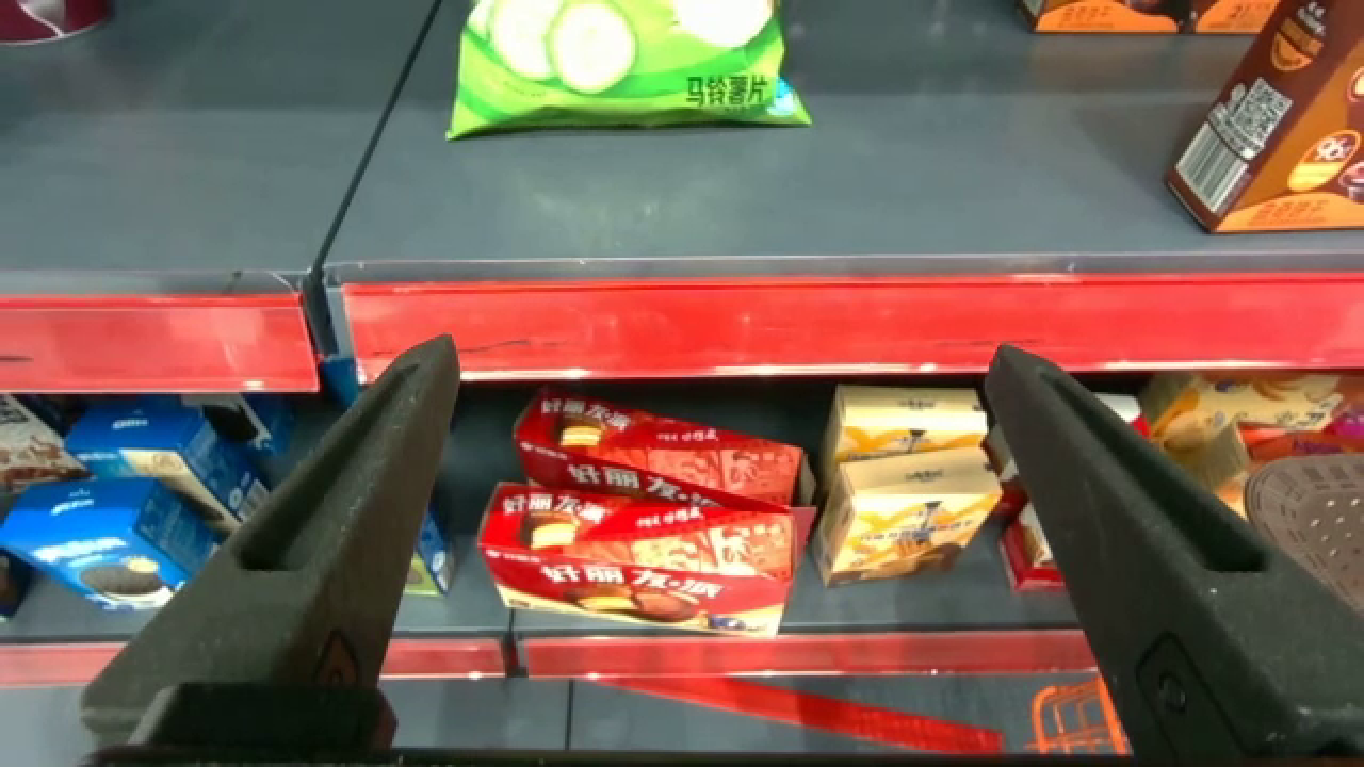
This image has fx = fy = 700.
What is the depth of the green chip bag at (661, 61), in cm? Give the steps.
Real size ≈ 14.7 cm
Edge pixels: (459, 69), (780, 57)
Size in pixels = √((780 - 459)² + (69 - 57)²) = 321 px
Distance from the camera = focal length · real size / size in pixels = 700 · 14.7 / 321 = 32.1 cm
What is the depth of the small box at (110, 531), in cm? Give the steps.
Real size ≈ 10.4 cm
Edge pixels: (76, 589), (143, 478)
Size in pixels = √((143 - 76)² + (589 - 478)²) = 130 px
Distance from the camera = focal length · real size / size in pixels = 700 · 10.4 / 130 = 56.0 cm
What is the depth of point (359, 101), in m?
0.362
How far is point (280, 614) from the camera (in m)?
0.070
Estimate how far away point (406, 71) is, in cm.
38.9
